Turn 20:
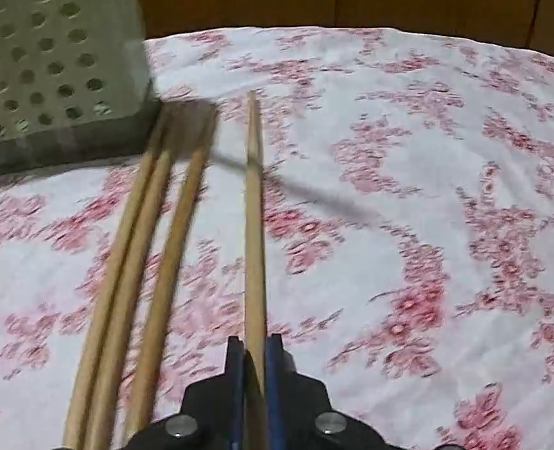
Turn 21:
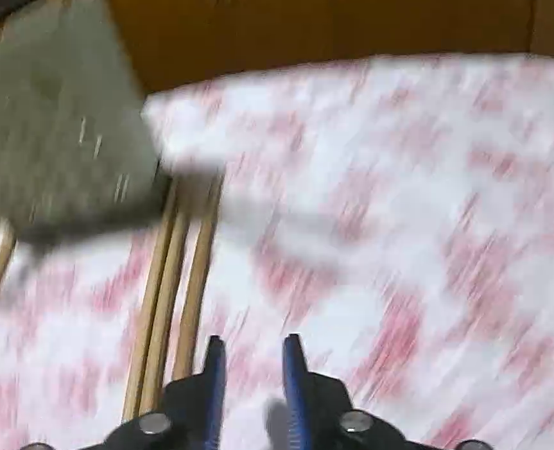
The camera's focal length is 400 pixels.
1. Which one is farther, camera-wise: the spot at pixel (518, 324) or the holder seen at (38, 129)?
holder seen at (38, 129)
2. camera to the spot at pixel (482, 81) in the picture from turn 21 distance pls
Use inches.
13
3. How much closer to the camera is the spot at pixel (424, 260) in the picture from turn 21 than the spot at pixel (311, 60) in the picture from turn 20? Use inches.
3
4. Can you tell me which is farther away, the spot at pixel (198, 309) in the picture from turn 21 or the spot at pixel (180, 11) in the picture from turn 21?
spot at pixel (180, 11) in the picture from turn 21
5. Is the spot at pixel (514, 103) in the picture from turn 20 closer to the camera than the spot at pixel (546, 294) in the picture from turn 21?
No
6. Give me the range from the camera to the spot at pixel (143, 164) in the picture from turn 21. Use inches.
9
